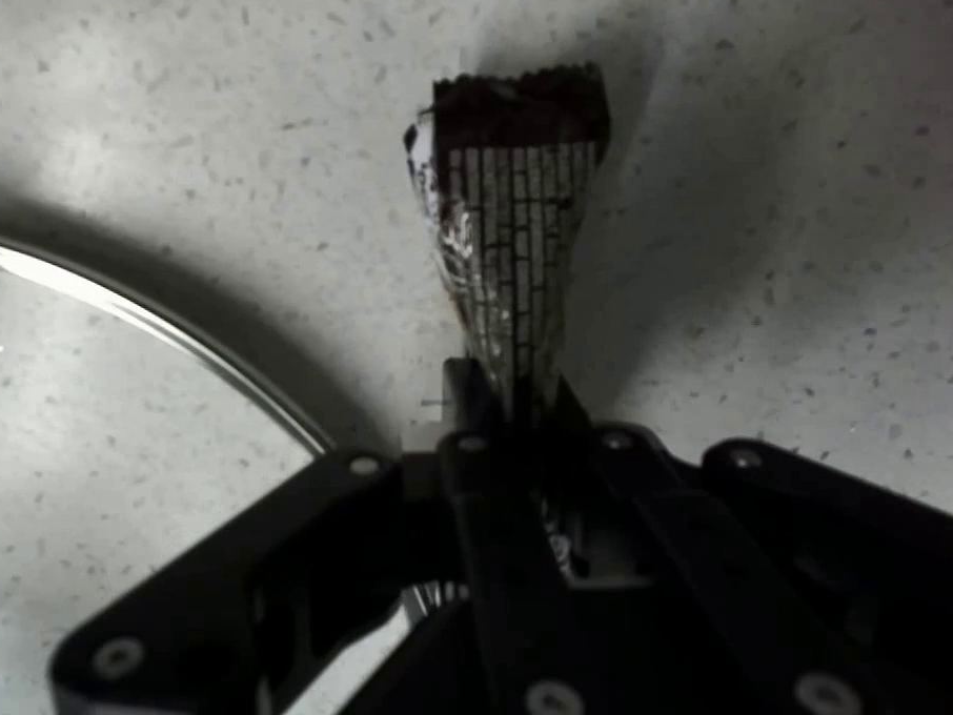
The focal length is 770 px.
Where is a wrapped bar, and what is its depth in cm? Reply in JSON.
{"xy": [519, 210], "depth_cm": 13.4}
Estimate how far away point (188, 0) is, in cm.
15.2
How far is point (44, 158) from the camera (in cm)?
16.4
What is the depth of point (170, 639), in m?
0.086
